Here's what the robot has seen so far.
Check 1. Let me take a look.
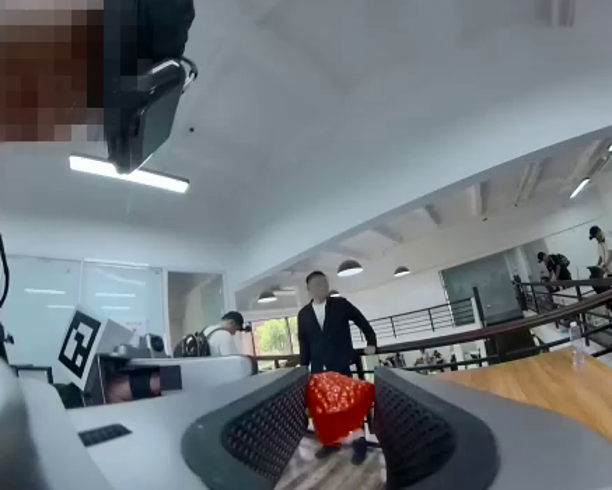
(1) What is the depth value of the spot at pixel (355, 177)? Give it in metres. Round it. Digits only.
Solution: 2.0
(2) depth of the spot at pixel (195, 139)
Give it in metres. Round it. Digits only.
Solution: 2.4
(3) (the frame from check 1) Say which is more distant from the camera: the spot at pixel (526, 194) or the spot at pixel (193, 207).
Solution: spot at pixel (526, 194)
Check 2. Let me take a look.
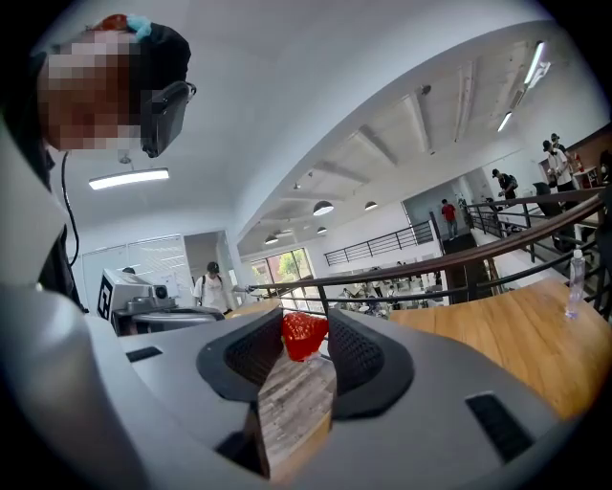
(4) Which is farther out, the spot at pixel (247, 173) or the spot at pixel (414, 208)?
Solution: spot at pixel (414, 208)
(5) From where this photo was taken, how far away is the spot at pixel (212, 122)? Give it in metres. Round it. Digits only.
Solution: 1.6
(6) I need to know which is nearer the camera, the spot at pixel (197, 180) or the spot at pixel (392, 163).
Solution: spot at pixel (197, 180)
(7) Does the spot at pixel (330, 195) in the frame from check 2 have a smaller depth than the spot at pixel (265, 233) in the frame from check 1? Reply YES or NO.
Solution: NO
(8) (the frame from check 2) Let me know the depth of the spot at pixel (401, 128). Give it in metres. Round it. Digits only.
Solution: 2.9
